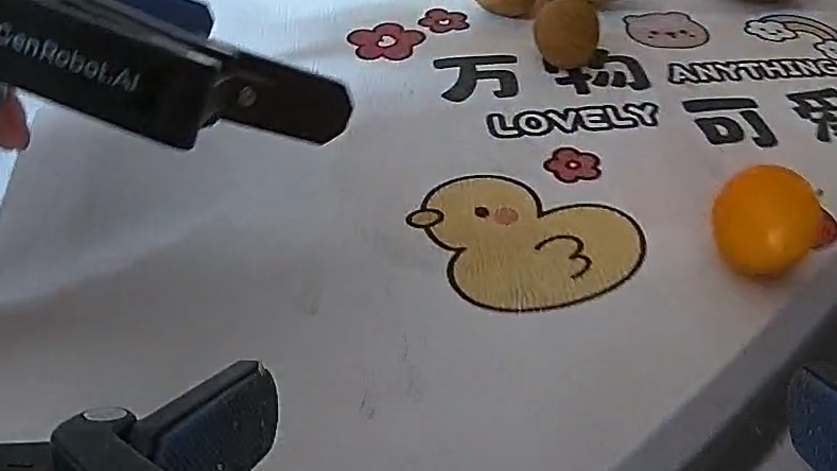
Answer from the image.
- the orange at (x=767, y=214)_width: 33 mm
